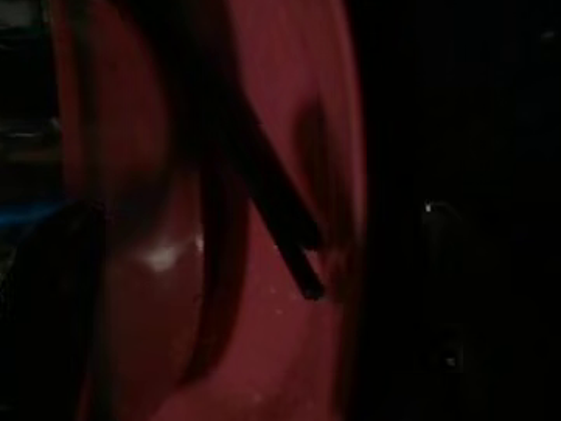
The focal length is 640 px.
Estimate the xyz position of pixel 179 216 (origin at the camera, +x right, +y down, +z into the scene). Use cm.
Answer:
(-3.2, 0.2, 19.8)

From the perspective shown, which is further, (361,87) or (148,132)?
(148,132)

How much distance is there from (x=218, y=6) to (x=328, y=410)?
0.445ft

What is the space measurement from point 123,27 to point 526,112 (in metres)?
0.12

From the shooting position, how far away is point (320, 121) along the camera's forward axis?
0.15 m

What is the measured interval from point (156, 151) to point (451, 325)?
103 mm

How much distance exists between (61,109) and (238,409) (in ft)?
0.36

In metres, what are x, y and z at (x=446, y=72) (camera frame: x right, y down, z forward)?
(0.027, -0.023, 0.105)

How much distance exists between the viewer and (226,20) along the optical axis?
8.00 inches

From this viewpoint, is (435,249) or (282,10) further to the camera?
(282,10)

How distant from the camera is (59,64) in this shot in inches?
5.79

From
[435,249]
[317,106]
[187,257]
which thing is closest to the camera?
[435,249]

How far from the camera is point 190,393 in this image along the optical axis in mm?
230

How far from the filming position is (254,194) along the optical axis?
0.16m

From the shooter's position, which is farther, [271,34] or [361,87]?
[271,34]

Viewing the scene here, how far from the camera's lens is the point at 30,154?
137mm

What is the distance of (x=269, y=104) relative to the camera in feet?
0.57

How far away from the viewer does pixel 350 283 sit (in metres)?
0.11

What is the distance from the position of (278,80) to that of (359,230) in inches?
2.76

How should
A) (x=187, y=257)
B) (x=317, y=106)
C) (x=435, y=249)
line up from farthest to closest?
(x=187, y=257), (x=317, y=106), (x=435, y=249)

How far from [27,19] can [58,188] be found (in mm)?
45

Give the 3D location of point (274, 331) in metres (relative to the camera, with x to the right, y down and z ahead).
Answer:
(-0.002, 0.033, 0.179)

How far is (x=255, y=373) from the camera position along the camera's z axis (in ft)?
0.62
